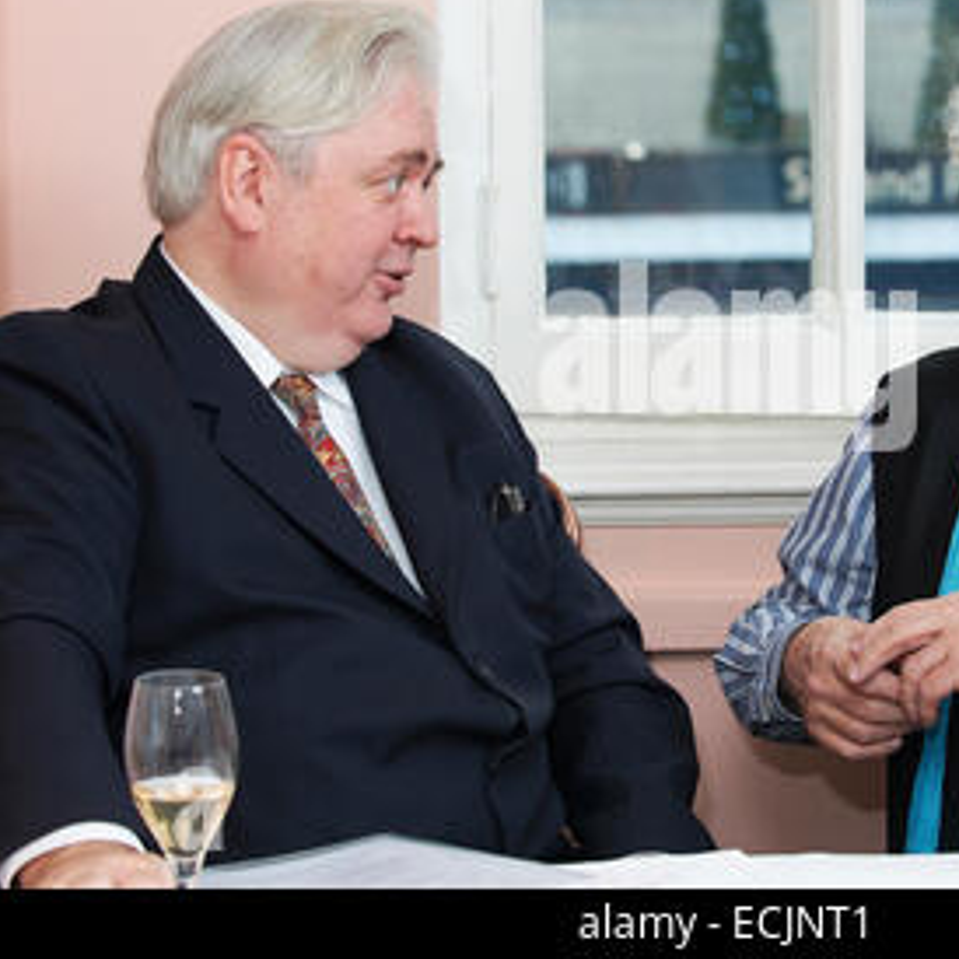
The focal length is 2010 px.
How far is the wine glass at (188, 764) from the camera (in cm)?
128.0
